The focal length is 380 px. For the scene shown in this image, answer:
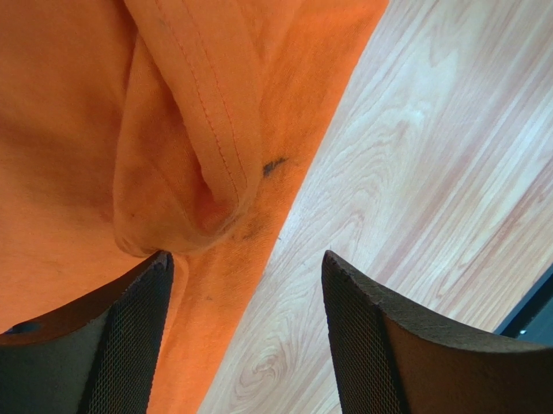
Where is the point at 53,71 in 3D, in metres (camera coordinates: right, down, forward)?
(-0.072, -0.044, 0.116)

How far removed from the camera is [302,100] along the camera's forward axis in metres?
0.156

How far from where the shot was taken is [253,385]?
0.238m

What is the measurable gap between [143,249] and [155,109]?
5.6 centimetres

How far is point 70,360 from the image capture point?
2.40 inches

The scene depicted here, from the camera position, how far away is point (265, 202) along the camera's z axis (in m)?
0.169

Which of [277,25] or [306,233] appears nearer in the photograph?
[277,25]

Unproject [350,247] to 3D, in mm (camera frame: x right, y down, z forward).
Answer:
(40, 22, 210)

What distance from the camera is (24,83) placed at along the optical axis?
116 mm

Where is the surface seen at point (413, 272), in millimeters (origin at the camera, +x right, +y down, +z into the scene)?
(83, 40, 234)

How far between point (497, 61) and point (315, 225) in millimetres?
116

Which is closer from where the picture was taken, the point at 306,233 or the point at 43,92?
the point at 43,92

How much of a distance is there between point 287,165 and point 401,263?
106 mm

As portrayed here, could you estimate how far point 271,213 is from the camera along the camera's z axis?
17.4 centimetres

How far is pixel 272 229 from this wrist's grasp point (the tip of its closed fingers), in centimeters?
3.4

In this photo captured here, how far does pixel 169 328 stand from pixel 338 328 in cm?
10.4

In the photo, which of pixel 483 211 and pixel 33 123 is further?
pixel 483 211

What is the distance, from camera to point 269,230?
0.585 ft

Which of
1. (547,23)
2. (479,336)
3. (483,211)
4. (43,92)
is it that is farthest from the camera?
(483,211)

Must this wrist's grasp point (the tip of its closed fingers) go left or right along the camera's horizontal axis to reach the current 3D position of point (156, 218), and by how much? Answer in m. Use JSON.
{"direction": "left", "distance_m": 0.033}

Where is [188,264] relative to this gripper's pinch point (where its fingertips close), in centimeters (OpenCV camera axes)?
(-2.9, 0.7, 2.5)

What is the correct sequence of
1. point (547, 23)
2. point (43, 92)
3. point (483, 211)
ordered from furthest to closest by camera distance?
point (483, 211) > point (547, 23) > point (43, 92)

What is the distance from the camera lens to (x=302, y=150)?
0.167 m

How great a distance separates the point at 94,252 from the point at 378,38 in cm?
15.3

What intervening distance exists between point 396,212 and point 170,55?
145 mm

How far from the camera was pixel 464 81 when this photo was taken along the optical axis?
0.605 ft

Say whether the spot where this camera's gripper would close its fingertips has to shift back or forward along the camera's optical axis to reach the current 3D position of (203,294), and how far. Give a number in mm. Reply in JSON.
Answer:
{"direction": "forward", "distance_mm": 38}
